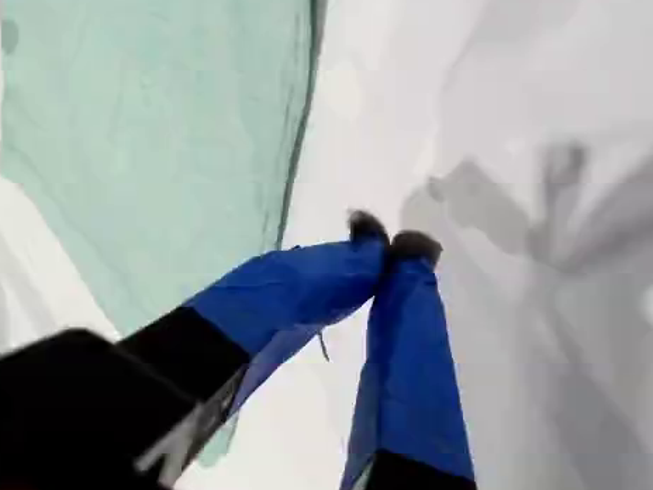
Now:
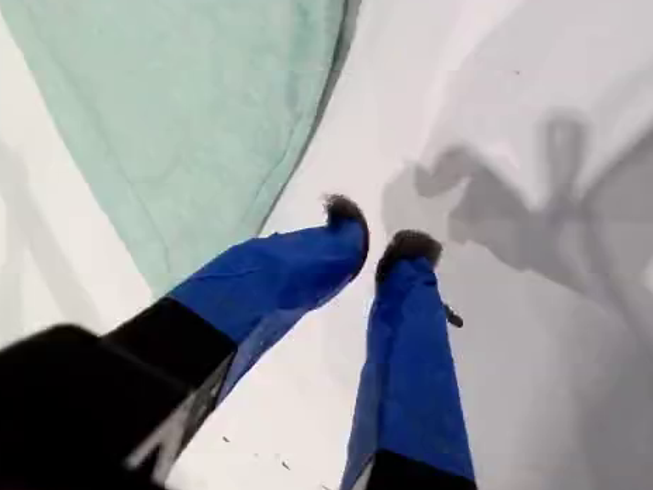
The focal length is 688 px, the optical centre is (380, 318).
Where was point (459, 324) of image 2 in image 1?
hidden
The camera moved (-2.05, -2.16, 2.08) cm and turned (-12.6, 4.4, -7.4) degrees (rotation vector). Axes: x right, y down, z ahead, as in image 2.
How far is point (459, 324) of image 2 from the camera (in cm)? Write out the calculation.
Match in image 1: hidden, so can't triangulate
Depth ≈ 17.8 cm
